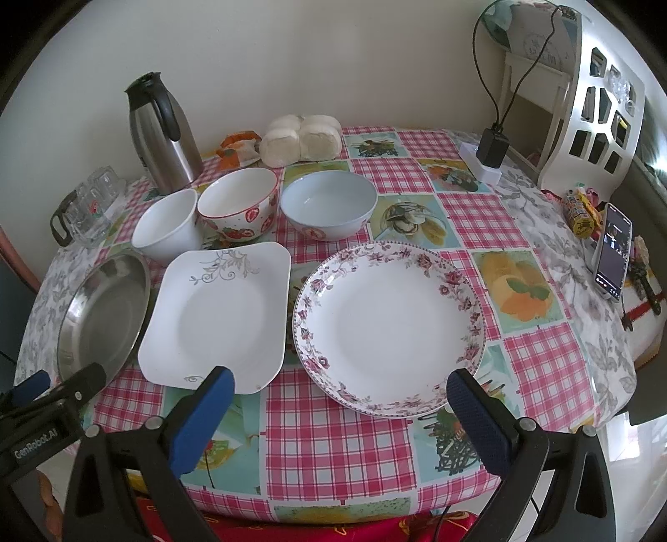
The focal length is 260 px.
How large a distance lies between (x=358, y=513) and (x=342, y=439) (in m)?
0.07

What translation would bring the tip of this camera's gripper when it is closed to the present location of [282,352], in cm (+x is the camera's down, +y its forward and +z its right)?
(1.3, 7.9, -4.8)

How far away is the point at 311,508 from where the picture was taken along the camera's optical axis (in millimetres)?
153

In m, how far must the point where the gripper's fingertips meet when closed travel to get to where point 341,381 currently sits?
0.09

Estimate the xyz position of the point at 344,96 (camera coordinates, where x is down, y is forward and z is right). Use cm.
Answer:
(-47.4, 48.4, 1.6)

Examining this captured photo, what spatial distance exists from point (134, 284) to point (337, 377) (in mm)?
332

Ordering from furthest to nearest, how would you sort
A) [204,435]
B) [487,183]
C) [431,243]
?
1. [487,183]
2. [431,243]
3. [204,435]

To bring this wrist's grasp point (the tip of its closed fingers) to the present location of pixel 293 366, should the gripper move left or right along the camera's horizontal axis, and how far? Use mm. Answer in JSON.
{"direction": "left", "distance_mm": 43}

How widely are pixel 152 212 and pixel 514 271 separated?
53.0cm

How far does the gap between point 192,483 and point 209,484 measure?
0.02 metres

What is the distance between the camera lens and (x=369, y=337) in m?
0.24

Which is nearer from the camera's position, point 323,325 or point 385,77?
point 323,325

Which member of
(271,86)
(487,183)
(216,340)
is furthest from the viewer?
(271,86)

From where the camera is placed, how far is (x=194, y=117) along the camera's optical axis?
0.46 metres

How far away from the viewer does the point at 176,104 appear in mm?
333

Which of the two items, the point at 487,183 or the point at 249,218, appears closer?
the point at 249,218

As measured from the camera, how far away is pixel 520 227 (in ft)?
1.06

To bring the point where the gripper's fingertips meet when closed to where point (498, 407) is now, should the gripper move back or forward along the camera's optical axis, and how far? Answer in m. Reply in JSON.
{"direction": "back", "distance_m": 0.061}

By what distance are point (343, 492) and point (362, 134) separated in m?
0.62

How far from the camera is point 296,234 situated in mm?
327

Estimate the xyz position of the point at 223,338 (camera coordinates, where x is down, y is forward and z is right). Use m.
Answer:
(0.046, 0.244, -0.119)

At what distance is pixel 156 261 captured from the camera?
0.29 m

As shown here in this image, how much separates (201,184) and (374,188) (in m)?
0.36

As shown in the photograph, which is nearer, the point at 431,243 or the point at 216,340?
the point at 216,340

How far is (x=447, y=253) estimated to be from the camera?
298mm

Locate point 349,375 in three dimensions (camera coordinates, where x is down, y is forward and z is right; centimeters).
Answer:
(7.3, 21.8, 1.0)

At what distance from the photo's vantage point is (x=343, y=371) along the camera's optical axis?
0.721 ft
